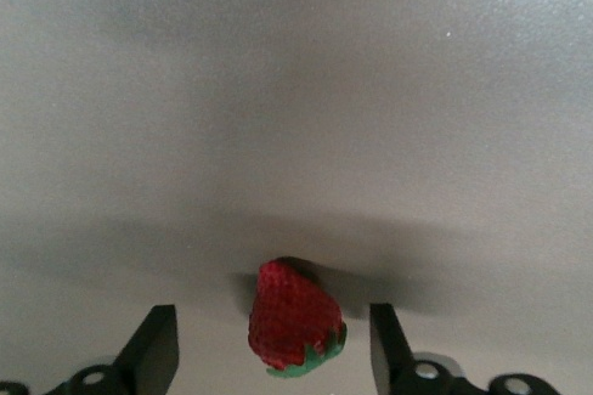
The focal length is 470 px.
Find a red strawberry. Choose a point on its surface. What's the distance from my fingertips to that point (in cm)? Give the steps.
Where the fingertips would meet: pixel (273, 323), depth ≈ 16.4 cm
Red strawberry: pixel (297, 332), depth ≈ 15.0 cm
Forward = object depth - fingertip depth = 15.0 - 16.4 = -1.4 cm
Right of the fingertips ≈ 0.8 cm
Down from the fingertips ≈ -0.2 cm
Distance = √(forward² + right² + down²) = √((-1.4)² + 0.8² + (-0.2)²) = 1.6 cm
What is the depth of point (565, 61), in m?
0.122
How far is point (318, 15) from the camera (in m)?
0.128
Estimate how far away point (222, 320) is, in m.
0.178
